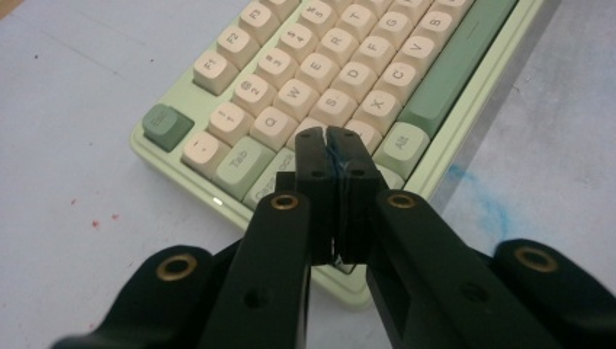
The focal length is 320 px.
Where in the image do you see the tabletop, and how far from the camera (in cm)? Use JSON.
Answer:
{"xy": [480, 197], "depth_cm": 14.9}

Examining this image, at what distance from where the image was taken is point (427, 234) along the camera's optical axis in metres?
0.07

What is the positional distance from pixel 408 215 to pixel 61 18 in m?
0.33

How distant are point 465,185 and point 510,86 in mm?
65

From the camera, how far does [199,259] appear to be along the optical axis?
6.3 centimetres

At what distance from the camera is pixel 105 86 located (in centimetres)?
22.1

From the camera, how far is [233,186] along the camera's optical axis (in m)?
0.14

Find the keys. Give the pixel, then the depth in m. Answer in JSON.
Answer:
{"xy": [320, 102], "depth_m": 0.149}

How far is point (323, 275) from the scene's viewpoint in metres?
0.13

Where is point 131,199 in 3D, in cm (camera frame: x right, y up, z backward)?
(-10.2, -1.4, -18.0)

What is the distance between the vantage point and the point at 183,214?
0.17m

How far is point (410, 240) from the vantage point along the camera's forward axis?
6.4 centimetres

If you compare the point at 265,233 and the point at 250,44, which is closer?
the point at 265,233

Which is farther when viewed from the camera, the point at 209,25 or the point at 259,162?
the point at 209,25

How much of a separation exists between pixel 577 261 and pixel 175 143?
0.616 feet

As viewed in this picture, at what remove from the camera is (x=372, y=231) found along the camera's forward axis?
83 millimetres

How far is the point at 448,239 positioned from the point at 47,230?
0.704 feet

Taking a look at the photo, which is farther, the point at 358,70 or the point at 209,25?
the point at 209,25

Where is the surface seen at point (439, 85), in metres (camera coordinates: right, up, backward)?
(0.060, 0.041, -0.145)
